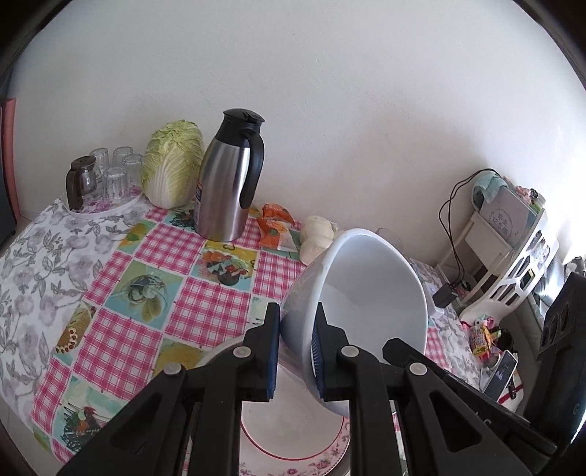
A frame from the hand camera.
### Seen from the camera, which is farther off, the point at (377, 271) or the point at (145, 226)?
The point at (145, 226) lies farther out.

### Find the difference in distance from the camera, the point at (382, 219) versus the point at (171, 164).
by 0.290 metres

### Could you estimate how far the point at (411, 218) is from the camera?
Estimated at 0.676 metres.

